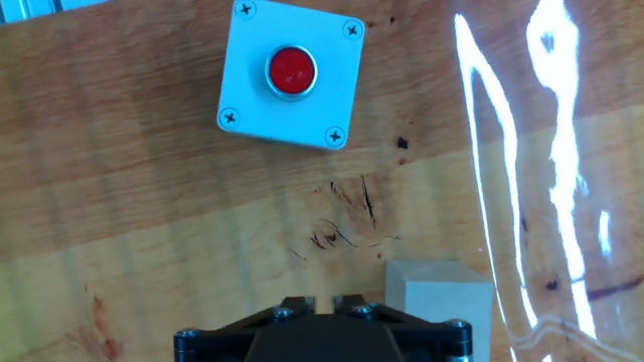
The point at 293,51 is 3.8 in above the table.
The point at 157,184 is 0.0 in above the table.
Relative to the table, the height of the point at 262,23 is 3.3 in.
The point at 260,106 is 3.3 in above the table.
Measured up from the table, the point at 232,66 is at 3.3 in.
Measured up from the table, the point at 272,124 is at 3.3 in.
